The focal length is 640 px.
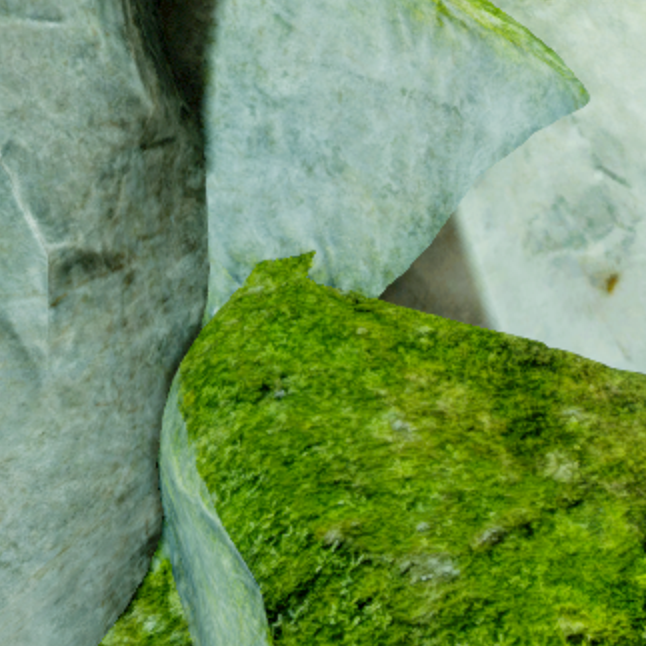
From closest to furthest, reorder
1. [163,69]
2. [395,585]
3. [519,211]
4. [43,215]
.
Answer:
[395,585] < [43,215] < [163,69] < [519,211]

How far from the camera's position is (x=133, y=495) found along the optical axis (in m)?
1.95

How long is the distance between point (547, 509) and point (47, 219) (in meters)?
1.20

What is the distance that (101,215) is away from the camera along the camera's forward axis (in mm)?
1502

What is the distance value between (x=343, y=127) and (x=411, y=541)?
114 centimetres

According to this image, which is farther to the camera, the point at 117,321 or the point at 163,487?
the point at 163,487

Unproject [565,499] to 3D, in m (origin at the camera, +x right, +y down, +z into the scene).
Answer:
(0.53, 0.39, 1.34)

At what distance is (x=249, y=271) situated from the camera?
76.5 inches

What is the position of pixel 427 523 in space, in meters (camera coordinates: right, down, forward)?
(0.22, 0.41, 1.30)

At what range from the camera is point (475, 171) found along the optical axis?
1.93 m

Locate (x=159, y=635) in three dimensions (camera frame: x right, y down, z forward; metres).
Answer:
(-0.48, 0.96, 2.08)

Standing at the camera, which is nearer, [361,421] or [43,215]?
[43,215]

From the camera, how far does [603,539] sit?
1236mm

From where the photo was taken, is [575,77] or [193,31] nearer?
[193,31]

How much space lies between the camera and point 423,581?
46.6 inches

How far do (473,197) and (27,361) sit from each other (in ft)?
4.15

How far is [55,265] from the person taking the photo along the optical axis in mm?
1455

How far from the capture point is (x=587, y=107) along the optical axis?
77.7 inches

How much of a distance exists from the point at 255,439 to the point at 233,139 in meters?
0.83

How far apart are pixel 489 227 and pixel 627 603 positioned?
1.13 metres

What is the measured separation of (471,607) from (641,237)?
1.26 metres

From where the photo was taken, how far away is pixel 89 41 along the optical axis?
1350 millimetres

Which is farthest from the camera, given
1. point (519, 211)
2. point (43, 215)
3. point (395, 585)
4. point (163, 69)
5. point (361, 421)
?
point (519, 211)
